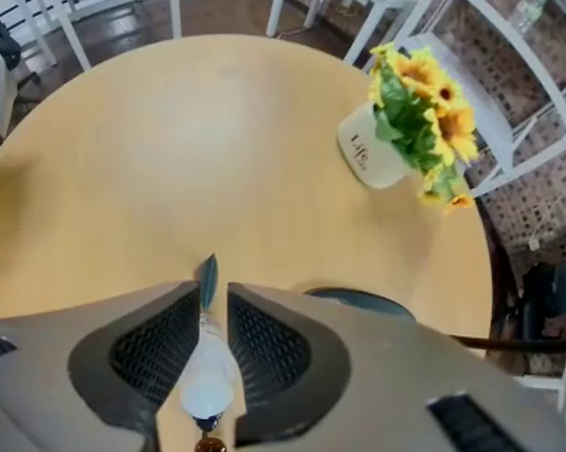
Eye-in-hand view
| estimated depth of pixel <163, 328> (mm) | 77 |
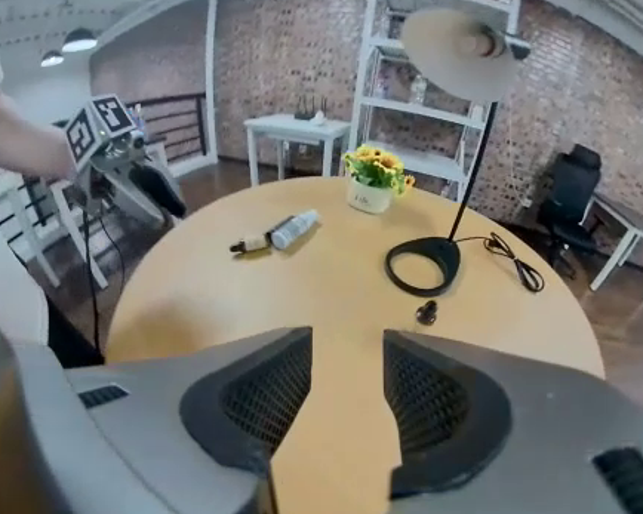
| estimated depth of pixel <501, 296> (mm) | 375 |
